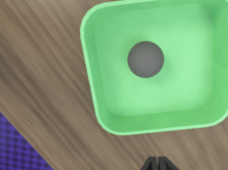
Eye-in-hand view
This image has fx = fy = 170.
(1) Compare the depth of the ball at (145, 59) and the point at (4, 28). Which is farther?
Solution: the point at (4, 28)
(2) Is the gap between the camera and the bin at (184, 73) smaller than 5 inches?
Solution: nope
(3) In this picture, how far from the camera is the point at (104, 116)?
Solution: 288 millimeters
